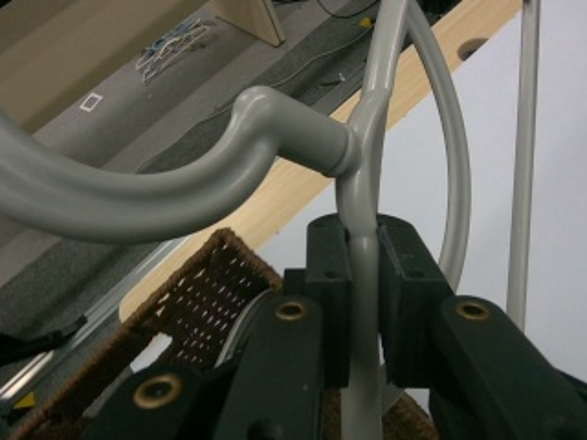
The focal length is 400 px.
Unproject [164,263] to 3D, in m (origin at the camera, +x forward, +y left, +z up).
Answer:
(0.524, 0.164, -0.055)

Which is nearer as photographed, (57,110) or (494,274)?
(494,274)

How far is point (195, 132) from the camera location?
5.460 feet

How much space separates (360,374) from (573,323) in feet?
0.977

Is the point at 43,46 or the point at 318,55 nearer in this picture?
the point at 43,46

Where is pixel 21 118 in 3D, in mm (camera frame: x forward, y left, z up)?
(1434, 931, 350)

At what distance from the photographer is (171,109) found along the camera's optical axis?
1807 mm

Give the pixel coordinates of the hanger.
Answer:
[362,266]

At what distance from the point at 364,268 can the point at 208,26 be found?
88.71 inches

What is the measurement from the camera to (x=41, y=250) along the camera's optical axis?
5.367 feet

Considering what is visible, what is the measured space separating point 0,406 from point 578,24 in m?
1.792

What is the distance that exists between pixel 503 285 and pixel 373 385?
0.292 meters

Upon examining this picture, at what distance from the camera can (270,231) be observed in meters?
0.464

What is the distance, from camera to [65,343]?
1360 mm

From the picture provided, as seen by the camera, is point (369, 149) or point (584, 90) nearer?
point (369, 149)

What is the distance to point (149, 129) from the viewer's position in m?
1.785

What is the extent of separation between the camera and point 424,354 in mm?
74

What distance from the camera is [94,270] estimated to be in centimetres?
148.3
